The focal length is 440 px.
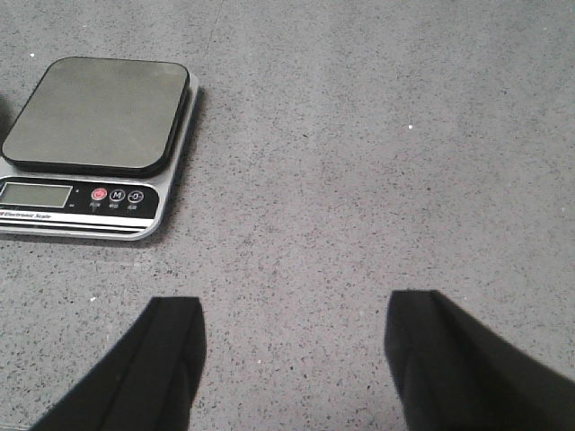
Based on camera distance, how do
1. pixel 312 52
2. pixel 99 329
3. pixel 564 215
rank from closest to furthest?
pixel 99 329
pixel 564 215
pixel 312 52

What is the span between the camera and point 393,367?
105mm

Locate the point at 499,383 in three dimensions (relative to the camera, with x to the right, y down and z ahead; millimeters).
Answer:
(35, 30, 74)

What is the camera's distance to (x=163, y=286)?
33.1 cm

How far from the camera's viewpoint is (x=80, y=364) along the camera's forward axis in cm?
29.6

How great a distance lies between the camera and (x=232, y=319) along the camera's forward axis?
0.317 meters

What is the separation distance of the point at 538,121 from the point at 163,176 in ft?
1.231

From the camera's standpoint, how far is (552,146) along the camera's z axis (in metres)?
0.434

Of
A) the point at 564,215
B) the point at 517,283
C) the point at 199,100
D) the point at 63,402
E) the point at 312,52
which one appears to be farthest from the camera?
the point at 312,52

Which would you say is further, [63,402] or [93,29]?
[93,29]

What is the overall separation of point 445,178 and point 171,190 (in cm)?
24.7

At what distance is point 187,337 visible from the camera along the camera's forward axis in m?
0.092

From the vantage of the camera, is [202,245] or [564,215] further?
[564,215]

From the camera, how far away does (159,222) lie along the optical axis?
1.129ft

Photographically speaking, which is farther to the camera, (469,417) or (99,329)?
(99,329)

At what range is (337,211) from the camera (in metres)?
0.379

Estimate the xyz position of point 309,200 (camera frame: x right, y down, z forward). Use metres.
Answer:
(0.022, -0.004, 0.385)

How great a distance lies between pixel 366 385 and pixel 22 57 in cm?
49.6

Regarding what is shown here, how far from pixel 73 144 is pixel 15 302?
0.430ft

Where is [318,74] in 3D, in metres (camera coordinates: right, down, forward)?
(0.038, -0.147, 0.497)

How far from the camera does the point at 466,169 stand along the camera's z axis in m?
0.413

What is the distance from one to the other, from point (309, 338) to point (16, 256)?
0.233 m

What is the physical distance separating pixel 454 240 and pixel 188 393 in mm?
312
